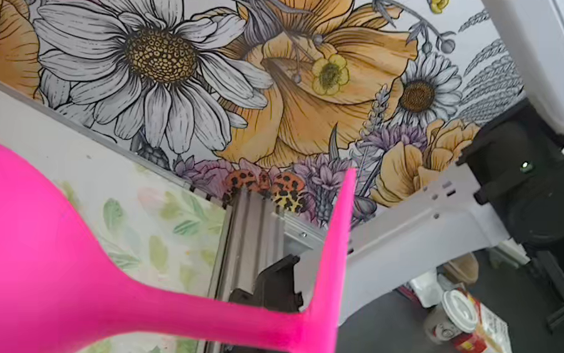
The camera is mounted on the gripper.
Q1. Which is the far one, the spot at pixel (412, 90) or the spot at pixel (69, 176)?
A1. The farther one is the spot at pixel (412, 90).

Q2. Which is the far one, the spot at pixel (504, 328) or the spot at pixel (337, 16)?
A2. The farther one is the spot at pixel (504, 328).

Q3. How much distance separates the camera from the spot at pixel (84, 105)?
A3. 684 millimetres.

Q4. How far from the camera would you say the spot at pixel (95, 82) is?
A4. 663 millimetres, roughly.

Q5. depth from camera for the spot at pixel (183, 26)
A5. Roughly 612 millimetres.

